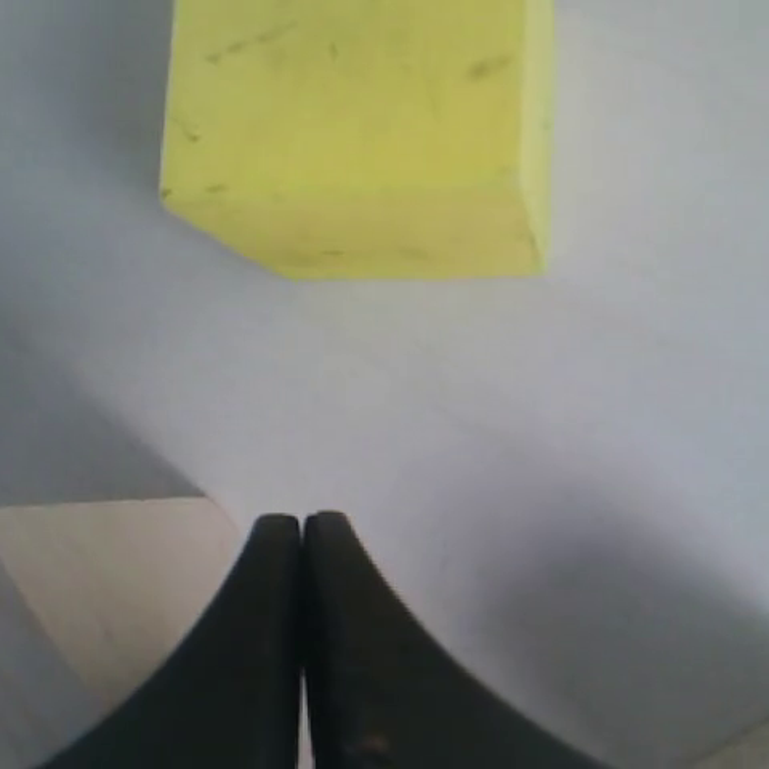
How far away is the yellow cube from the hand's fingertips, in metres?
About 0.068 m.
